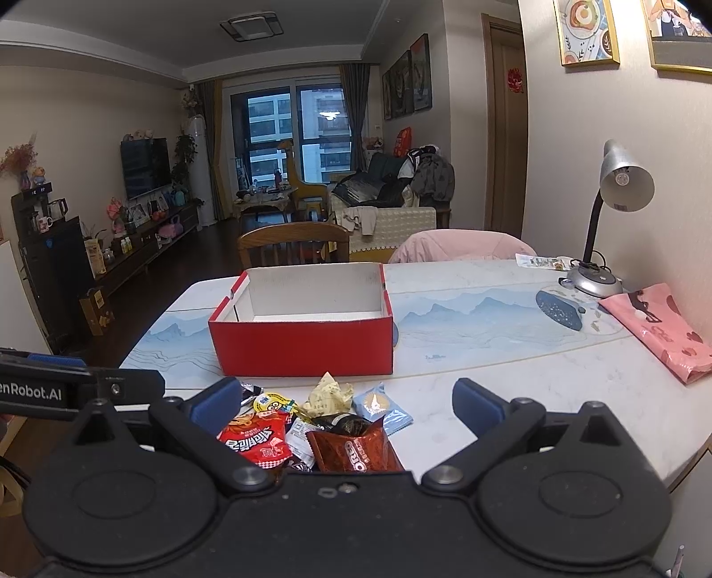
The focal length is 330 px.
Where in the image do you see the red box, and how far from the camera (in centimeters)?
[303,347], 48.9 centimeters

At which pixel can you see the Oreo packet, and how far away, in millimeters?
[354, 451], 330 millimeters

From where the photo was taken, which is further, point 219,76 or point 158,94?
point 219,76

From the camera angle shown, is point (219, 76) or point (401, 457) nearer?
point (401, 457)

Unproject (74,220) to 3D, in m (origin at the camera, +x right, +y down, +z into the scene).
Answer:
(-2.105, -0.634, 1.813)

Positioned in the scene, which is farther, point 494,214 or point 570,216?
point 494,214

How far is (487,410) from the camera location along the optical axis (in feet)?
0.324

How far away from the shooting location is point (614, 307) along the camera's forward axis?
62.1cm

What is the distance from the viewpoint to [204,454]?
61 mm

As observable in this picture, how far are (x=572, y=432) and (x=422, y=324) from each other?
0.587 m

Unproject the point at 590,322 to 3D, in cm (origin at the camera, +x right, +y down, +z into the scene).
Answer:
(54.0, 4.2, 60.1)

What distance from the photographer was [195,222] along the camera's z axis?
4.390 meters

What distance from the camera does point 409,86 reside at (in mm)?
2852

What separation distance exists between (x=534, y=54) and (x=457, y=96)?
1112 millimetres

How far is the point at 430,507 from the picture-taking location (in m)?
0.049

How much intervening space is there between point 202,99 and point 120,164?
7.059 ft

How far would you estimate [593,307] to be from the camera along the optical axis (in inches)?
25.76

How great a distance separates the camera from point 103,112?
2.331 metres

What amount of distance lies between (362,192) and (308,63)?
285.5cm
